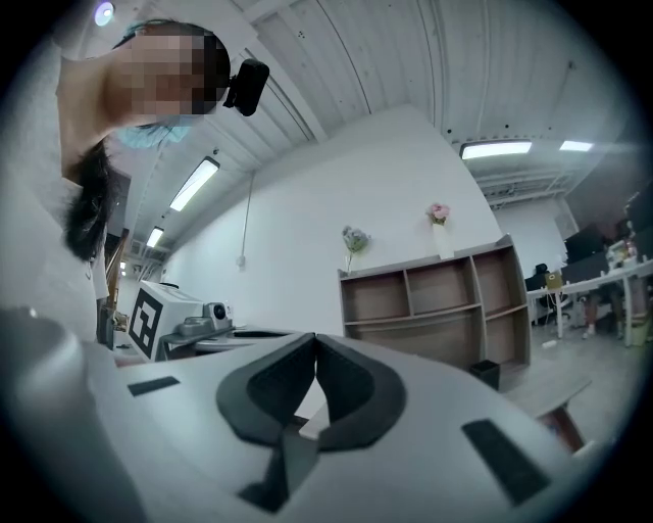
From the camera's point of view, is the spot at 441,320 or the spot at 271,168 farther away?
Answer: the spot at 271,168
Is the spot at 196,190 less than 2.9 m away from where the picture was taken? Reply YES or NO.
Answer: YES
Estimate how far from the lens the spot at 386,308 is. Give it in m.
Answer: 0.745 m
